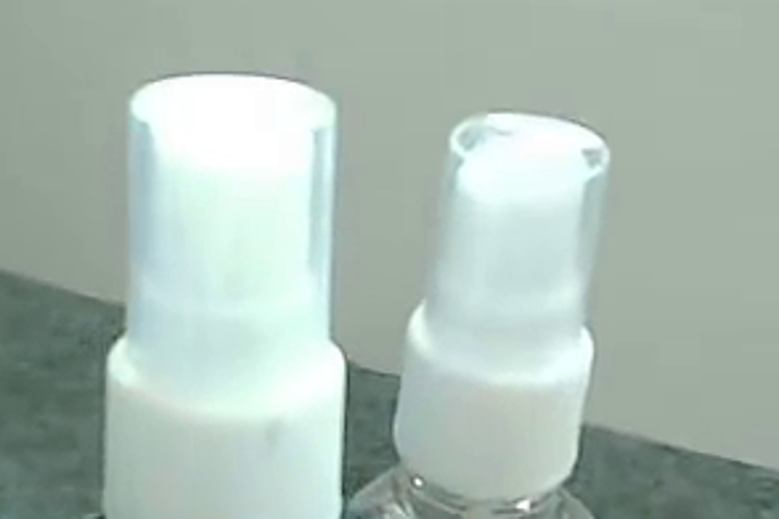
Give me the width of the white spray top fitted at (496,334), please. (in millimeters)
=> 18 mm
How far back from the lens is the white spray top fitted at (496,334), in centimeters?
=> 13.1 cm
